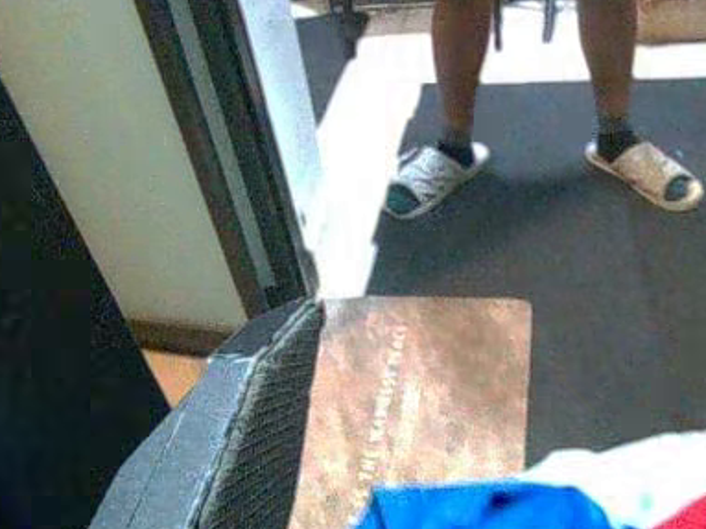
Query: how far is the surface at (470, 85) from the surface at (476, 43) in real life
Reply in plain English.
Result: A straight line from the surface at (476, 43) to the surface at (470, 85) would be 0.3 ft long.
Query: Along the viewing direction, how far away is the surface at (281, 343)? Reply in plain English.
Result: In this image, the depth of the surface at (281, 343) is roughly 0.3 ft.
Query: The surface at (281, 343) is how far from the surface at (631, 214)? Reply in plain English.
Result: In the real scene, the surface at (631, 214) and the surface at (281, 343) are separated by 4.1 ft, point to point.
